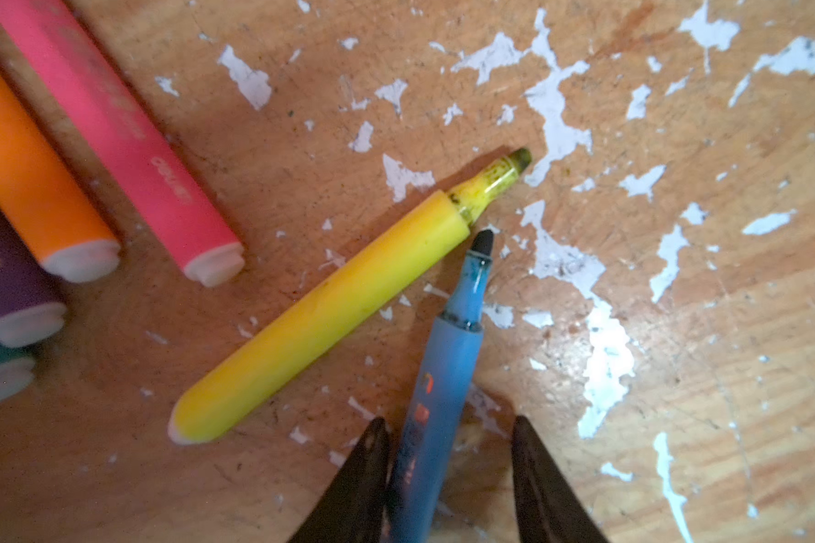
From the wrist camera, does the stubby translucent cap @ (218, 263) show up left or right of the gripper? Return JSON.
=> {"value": "left"}
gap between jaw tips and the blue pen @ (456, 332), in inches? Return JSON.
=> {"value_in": 1.3}
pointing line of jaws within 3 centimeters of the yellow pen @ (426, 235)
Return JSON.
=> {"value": false}
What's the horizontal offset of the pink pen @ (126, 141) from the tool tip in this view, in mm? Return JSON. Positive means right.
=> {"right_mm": -86}
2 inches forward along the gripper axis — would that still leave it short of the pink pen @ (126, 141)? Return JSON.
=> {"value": false}
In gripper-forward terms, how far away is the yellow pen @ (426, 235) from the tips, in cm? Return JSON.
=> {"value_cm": 1.6}
